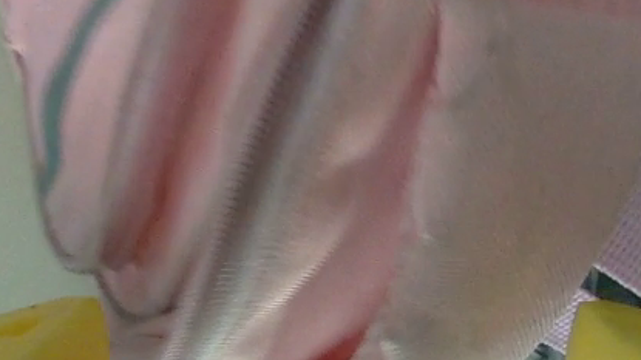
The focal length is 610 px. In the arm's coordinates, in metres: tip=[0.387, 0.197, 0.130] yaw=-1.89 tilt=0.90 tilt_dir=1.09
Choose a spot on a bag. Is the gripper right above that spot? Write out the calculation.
Bag: at (402, 28)
Spot straight below the gripper: (377, 306)
Error right in the picture ≈ -0.002 m
Error up in the picture ≈ 0.045 m
Picture right, in the arm's axes = (cos(yaw), sin(yaw)) = (cos(-1.89), sin(-1.89)) = (-0.314, -0.949)
Picture up, in the arm's axes = (-sin(yaw), cos(yaw)) = (0.949, -0.314)
Move = error right * picture right + error up * picture up = -0.002 * (-0.314, -0.949) + 0.045 * (0.949, -0.314) = (0.043, -0.012) m
Target = tip + move = (0.387, 0.197) + (0.043, -0.012) = (0.430, 0.185) m
Length of the move = sqrt(0.043^2 + (-0.012)^2) = 0.045 m
Lined up (within 0.02 m)? 0.045 >= 0.02, so no
